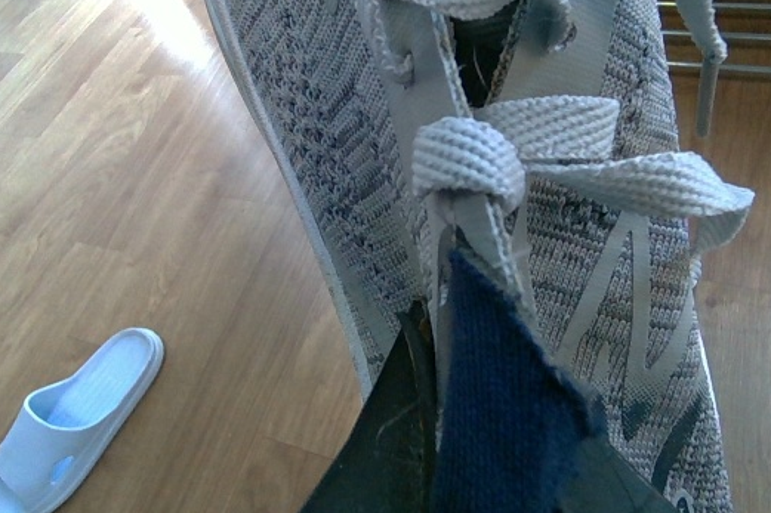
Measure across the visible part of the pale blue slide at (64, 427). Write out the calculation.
Real span ≈ 10.5 cm
Endpoints: (25, 400), (102, 454)
Apparent span = √((102 - 25)² + (454 - 400)²) = 94 px
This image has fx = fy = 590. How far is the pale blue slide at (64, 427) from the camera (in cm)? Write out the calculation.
Depth = focal length × real span / apparent span = 590 × 10.5 / 94 = 65.9 cm
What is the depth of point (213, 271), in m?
0.751
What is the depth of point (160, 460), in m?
0.613
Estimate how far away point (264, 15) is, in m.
0.115
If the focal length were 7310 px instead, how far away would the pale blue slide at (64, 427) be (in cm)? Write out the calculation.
Depth = focal length × real span / apparent span = 7310 × 10.5 / 94 = 816.5 cm
